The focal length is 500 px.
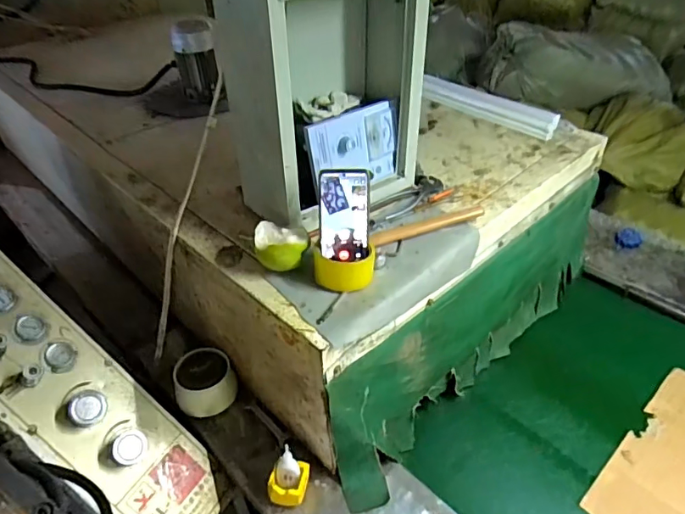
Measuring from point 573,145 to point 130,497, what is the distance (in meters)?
1.142

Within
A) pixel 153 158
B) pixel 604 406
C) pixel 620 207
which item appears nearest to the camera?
pixel 604 406

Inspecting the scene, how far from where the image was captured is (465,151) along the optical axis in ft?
3.653

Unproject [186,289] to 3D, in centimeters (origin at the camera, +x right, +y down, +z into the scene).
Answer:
(-32.1, 6.7, 101.9)

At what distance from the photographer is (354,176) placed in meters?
0.742

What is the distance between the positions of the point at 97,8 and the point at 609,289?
2.167 meters

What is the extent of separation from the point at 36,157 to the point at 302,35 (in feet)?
3.826

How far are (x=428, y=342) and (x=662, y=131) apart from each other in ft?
5.957

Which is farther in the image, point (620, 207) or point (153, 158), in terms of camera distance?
point (620, 207)

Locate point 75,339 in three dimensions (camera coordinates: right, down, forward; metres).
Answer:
(-0.493, 0.152, 0.916)

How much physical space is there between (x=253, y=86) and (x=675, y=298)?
1.115 metres

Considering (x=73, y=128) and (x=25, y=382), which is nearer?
(x=25, y=382)

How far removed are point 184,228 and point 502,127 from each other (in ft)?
2.527

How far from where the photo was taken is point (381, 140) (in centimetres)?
92.4

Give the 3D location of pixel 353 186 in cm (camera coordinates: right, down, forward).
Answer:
(1.7, -10.6, 74.6)

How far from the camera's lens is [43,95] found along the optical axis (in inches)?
58.31

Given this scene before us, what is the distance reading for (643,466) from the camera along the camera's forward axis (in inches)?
37.12

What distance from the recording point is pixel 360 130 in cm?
88.9

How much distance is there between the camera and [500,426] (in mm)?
1012

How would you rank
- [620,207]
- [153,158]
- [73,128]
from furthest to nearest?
[620,207], [73,128], [153,158]

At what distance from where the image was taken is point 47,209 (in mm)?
1606

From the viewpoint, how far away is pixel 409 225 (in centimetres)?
90.1

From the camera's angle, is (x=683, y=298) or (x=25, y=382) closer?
(x=25, y=382)
